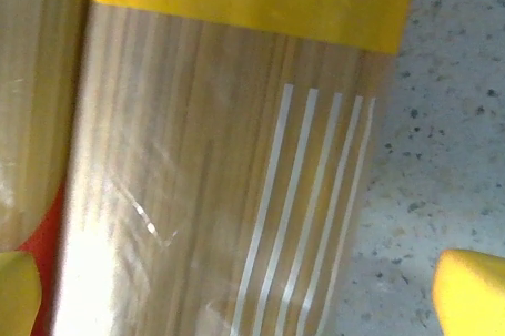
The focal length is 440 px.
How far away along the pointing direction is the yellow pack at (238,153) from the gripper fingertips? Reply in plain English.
Only counting the approach direction, the yellow pack at (238,153) is forward of the fingertip plane by 1.8 centimeters.
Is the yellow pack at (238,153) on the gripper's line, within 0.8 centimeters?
no
